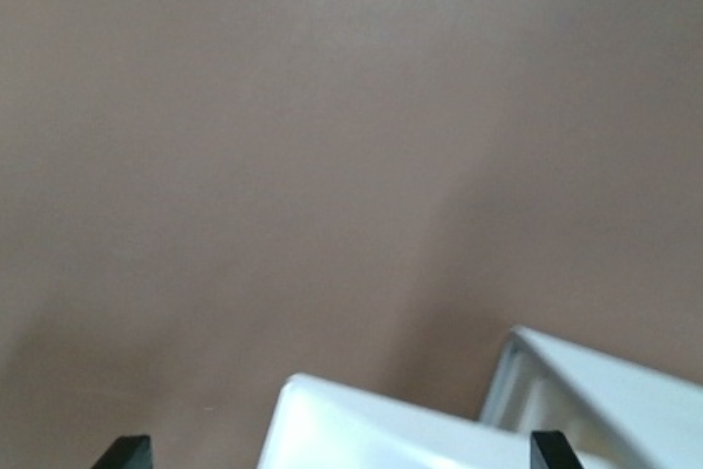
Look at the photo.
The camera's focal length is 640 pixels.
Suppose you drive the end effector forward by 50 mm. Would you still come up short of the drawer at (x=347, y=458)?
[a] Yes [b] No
[a]
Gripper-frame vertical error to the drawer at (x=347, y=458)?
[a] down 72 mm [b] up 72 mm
[a]
